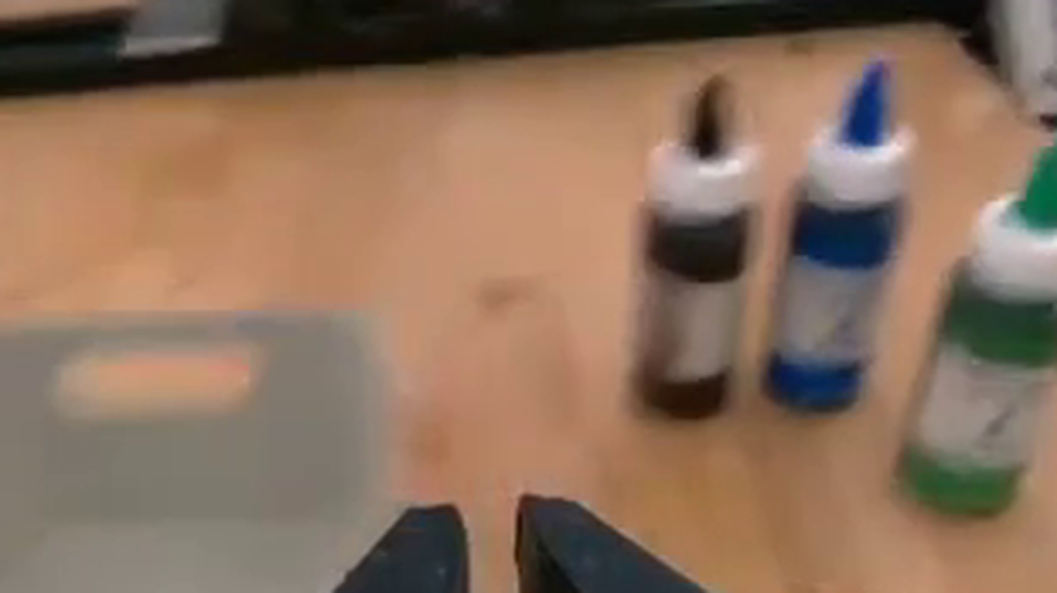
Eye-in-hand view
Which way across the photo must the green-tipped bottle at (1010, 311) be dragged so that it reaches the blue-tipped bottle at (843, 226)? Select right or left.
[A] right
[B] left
B

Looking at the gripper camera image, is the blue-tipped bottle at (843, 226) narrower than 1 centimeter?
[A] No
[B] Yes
A

